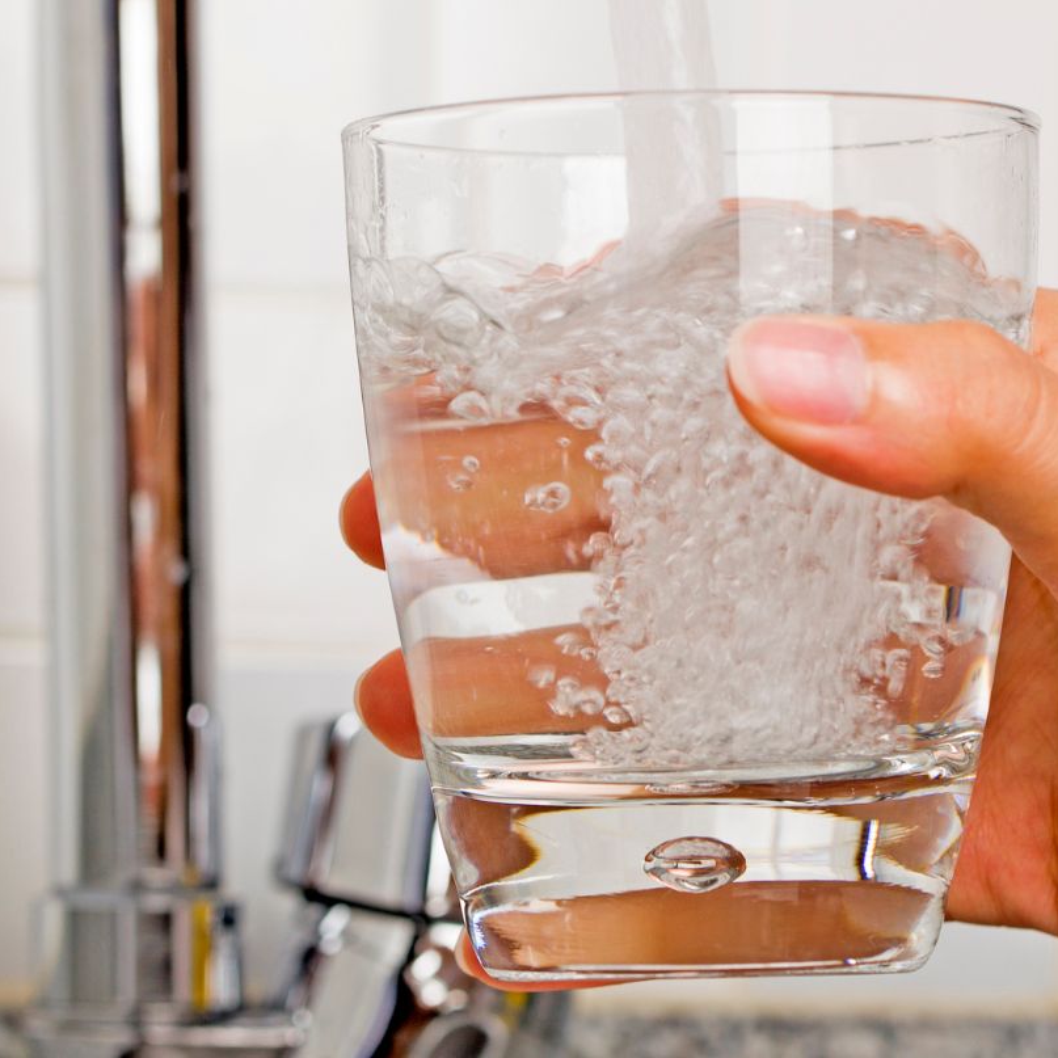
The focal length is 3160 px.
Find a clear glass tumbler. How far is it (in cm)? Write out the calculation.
Pixel: (661, 534)
Endpoints: (645, 93), (708, 974)
Size in the image = sqrt((708 - 645)**2 + (974 - 93)**2) = 883 px
Real size ~ 10.2 cm
Depth = focal length * real size / size in the image = 3160 * 10.2 / 883 = 36.5 cm
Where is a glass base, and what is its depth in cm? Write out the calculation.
Pixel: (705, 880)
Endpoints: (459, 885), (947, 875)
Size in the image = sqrt((947 - 459)**2 + (885 - 875)**2) = 488 px
Real size ~ 5.7 cm
Depth = focal length * real size / size in the image = 3160 * 5.7 / 488 = 36.9 cm
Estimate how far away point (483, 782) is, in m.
0.376
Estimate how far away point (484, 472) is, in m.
0.369
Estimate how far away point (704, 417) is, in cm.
35.6
